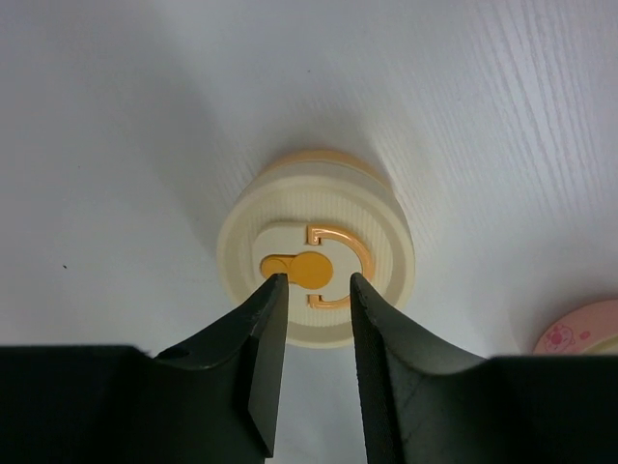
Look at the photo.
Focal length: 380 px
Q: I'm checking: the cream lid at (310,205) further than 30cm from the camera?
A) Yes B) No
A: B
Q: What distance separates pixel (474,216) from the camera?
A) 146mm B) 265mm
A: B
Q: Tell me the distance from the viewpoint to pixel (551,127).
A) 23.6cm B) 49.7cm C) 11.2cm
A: A
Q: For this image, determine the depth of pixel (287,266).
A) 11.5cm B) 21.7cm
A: B
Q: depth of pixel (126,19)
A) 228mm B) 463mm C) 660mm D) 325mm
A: A
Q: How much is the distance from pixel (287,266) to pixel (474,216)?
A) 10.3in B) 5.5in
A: B
